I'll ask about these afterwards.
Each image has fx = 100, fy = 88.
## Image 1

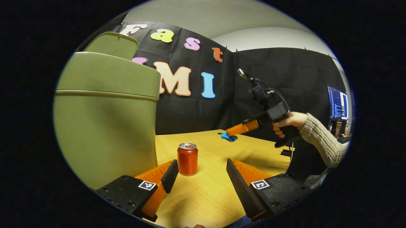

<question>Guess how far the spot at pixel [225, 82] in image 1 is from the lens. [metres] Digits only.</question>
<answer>1.054</answer>
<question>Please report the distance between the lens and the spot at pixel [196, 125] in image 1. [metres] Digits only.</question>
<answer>0.850</answer>
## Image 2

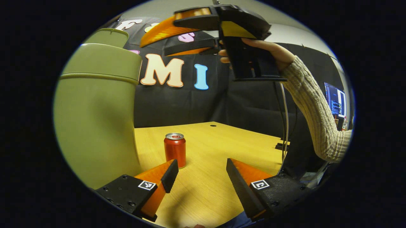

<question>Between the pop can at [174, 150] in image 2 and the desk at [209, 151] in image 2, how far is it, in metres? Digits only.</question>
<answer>0.161</answer>
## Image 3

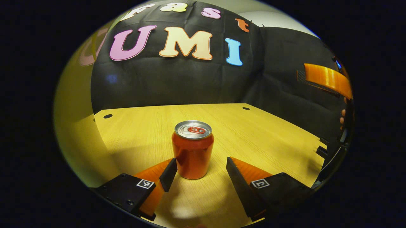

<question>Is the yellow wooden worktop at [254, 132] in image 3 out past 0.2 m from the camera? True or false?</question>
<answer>True</answer>
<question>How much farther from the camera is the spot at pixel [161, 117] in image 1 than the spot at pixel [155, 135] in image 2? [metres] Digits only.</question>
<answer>0.194</answer>
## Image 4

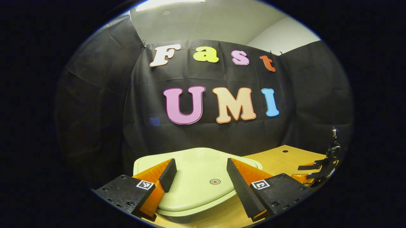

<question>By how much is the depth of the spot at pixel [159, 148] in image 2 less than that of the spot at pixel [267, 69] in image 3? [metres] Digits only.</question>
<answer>0.395</answer>
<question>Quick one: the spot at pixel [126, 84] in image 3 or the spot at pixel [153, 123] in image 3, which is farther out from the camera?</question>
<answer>spot at pixel [126, 84] in image 3</answer>
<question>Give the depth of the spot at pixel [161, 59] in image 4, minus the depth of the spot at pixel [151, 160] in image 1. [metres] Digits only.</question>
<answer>0.599</answer>
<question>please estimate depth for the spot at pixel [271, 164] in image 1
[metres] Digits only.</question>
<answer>0.256</answer>
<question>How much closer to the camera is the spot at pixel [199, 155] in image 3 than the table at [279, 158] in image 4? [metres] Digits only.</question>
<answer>0.403</answer>
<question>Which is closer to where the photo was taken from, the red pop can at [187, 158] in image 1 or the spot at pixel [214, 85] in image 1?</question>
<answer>red pop can at [187, 158] in image 1</answer>
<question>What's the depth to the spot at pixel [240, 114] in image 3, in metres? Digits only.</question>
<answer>0.500</answer>
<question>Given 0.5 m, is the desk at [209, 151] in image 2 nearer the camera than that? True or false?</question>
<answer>True</answer>
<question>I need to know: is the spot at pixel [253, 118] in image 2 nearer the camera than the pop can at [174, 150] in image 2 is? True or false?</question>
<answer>False</answer>
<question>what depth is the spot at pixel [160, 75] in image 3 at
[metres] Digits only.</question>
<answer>0.483</answer>
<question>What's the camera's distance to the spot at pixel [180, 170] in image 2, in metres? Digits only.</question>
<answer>0.215</answer>
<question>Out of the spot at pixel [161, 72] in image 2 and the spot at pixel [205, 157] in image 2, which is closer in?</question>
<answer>spot at pixel [205, 157] in image 2</answer>
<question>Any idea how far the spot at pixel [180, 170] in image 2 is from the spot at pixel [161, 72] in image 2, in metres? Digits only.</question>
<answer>0.695</answer>
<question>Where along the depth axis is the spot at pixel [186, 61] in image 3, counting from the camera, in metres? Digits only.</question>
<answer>0.508</answer>
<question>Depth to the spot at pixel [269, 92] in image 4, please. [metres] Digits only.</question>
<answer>0.754</answer>
